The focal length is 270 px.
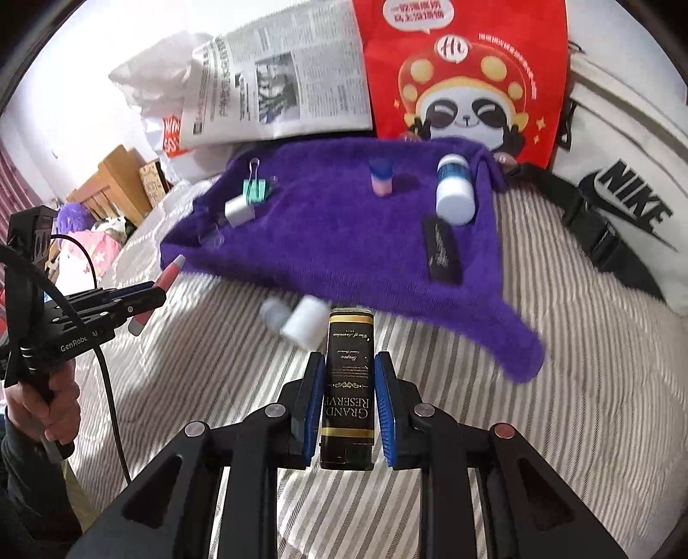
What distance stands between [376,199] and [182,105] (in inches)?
12.67

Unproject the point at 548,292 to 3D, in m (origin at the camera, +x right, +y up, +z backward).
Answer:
(0.166, 0.000, -0.175)

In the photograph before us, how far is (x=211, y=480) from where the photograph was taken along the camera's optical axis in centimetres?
5.3

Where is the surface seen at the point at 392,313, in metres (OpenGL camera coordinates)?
(0.031, -0.015, -0.189)

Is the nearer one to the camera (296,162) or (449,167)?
(449,167)

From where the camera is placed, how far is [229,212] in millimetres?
269

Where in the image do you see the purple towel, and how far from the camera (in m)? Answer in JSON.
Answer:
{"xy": [336, 240], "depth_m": 0.241}

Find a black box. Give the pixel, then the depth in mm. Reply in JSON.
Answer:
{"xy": [348, 387], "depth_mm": 108}

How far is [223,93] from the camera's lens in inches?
10.60

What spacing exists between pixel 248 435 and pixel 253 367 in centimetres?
13.6

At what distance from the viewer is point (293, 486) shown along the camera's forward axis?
13.4 centimetres

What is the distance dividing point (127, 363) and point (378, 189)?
34.2 cm

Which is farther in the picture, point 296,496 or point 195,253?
point 195,253

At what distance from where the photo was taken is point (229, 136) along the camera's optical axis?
28.9 centimetres

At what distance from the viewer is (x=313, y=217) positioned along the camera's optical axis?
0.27 m

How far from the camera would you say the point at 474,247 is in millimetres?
195

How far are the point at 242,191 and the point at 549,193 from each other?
0.40 m

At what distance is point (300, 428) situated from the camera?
6.9 cm

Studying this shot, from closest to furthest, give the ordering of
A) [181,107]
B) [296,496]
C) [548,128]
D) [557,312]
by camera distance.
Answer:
1. [296,496]
2. [557,312]
3. [548,128]
4. [181,107]
